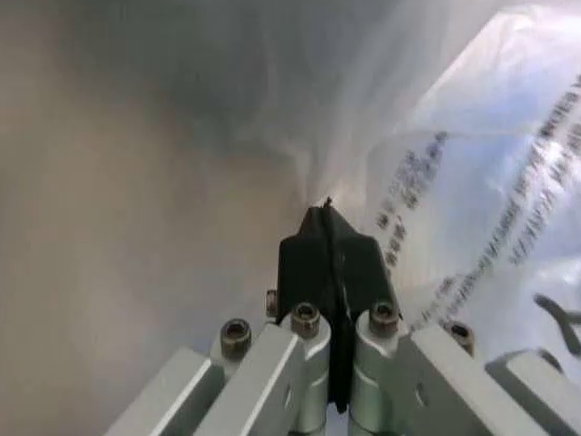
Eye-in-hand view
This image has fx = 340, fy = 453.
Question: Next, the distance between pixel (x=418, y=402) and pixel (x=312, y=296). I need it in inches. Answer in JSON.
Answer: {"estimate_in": 1.5}

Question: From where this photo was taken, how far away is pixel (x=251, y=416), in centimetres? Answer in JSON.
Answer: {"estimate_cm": 6.3}

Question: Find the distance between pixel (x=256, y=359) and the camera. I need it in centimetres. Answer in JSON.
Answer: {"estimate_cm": 7.6}

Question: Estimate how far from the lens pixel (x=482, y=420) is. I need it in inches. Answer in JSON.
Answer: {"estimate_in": 2.3}

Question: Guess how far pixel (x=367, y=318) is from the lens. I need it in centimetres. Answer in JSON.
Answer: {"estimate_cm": 9.7}

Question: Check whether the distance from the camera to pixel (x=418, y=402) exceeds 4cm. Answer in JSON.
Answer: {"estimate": true}

